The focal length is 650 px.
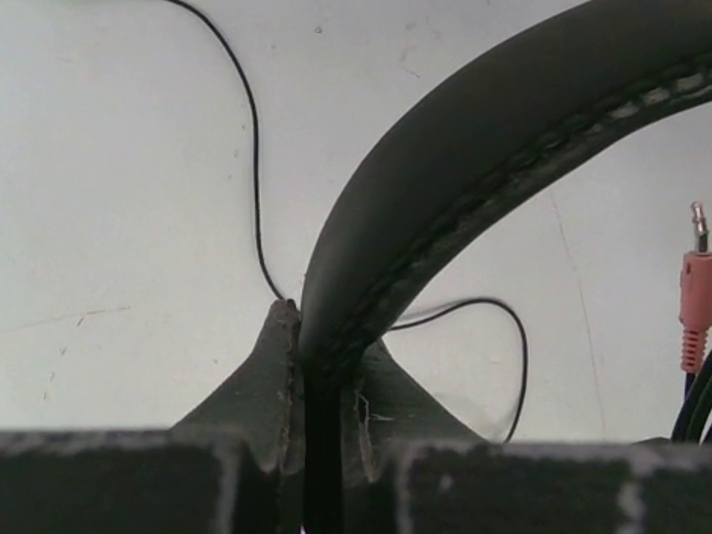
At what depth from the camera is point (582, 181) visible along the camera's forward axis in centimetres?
40.8

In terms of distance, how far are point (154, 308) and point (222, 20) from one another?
0.168 m

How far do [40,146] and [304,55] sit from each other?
15.6 centimetres

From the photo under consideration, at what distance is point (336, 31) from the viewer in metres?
0.373

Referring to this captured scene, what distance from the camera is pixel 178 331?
14.67 inches

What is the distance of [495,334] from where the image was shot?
1.335 feet

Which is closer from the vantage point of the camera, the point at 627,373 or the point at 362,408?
the point at 362,408

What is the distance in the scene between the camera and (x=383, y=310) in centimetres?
9.1

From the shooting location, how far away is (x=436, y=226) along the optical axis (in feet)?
0.279

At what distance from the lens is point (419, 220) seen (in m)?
0.086

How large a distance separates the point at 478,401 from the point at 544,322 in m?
0.064

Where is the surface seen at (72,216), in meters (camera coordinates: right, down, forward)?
(-0.158, -0.028, 0.356)

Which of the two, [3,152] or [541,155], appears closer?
[541,155]

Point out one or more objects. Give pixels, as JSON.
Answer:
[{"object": "pink jack plug", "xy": [697, 298]}]

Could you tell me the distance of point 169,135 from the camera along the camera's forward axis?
362 millimetres

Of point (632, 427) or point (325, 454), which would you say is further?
point (632, 427)

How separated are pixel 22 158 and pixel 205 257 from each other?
0.372 ft

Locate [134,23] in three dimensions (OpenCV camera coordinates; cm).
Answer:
(-12.3, -13.5, 35.3)
